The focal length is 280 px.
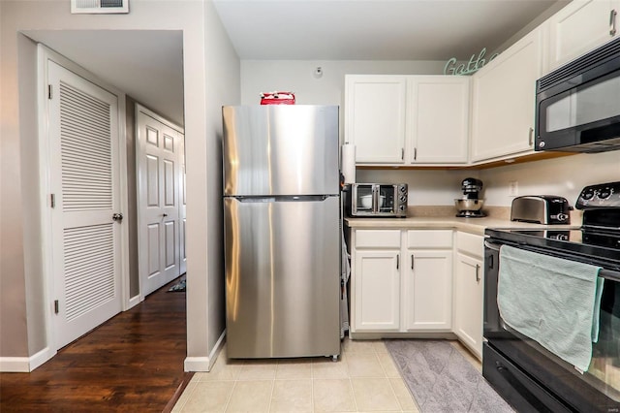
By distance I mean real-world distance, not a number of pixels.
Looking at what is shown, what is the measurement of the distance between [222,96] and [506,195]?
2.35 m

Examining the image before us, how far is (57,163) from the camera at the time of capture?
6.51 feet

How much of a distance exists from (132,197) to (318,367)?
239 centimetres

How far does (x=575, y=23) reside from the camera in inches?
56.3

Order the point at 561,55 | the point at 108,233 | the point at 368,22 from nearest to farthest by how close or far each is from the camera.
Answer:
1. the point at 561,55
2. the point at 368,22
3. the point at 108,233

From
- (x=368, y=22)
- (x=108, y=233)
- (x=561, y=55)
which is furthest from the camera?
(x=108, y=233)

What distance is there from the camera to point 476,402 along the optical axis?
1495 millimetres

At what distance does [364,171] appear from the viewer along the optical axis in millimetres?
2654

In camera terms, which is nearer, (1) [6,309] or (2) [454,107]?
(1) [6,309]

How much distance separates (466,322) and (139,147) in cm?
333

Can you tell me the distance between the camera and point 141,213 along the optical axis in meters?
2.98

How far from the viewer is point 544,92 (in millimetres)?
1479

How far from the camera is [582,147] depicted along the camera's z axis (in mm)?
1466

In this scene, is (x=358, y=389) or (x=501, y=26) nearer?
(x=358, y=389)

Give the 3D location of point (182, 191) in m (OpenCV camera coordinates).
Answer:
(-1.82, -0.21, 4.03)

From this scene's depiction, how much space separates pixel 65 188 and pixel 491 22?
3.37 meters

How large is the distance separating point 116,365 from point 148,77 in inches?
87.3

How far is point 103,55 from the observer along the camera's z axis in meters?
2.01

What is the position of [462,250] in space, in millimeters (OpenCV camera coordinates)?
(1047, 302, 1935)

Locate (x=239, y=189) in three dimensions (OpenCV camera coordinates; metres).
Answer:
(-0.45, -0.11, 1.80)

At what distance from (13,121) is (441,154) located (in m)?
2.98

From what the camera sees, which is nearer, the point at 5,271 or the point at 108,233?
the point at 5,271

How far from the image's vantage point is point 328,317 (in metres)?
1.85
